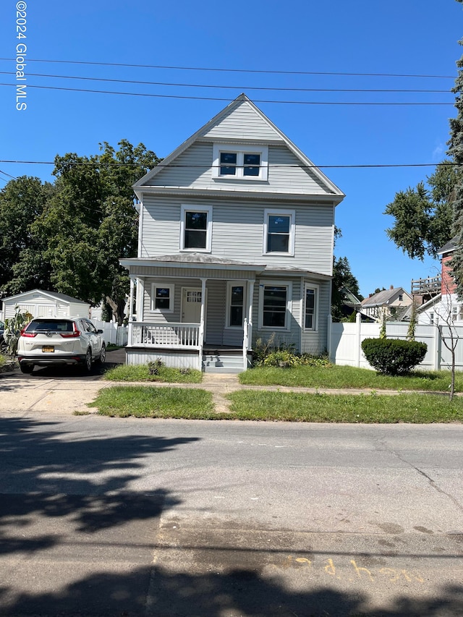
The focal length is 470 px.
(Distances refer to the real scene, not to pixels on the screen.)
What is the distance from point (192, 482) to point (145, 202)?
1512 cm

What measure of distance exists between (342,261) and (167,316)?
83.3 feet

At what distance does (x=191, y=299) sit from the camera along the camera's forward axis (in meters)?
19.0

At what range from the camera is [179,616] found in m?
2.95

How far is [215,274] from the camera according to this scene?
52.6 feet

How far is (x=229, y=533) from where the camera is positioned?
4.11m

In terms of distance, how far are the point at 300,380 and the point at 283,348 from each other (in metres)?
4.27

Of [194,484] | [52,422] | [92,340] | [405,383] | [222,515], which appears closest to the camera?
[222,515]

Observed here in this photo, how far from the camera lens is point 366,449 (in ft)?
23.4

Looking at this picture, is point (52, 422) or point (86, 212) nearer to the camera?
point (52, 422)

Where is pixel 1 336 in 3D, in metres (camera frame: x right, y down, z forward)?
(-10.29, 1.26, 20.86)

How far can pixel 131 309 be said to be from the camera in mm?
16641

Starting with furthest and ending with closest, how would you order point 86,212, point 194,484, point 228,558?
point 86,212
point 194,484
point 228,558

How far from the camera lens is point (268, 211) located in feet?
61.9

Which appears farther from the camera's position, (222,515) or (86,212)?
(86,212)

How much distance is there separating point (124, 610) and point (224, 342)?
15660 millimetres

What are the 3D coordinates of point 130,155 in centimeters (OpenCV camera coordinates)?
(-768, -1167, 3553)

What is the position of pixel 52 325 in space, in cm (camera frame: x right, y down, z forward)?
(-544, 53, 1420)

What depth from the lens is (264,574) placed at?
11.3 ft

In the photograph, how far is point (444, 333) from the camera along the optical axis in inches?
650

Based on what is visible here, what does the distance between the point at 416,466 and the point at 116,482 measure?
3885 mm

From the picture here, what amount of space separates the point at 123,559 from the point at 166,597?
24.0 inches

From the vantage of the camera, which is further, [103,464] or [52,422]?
[52,422]
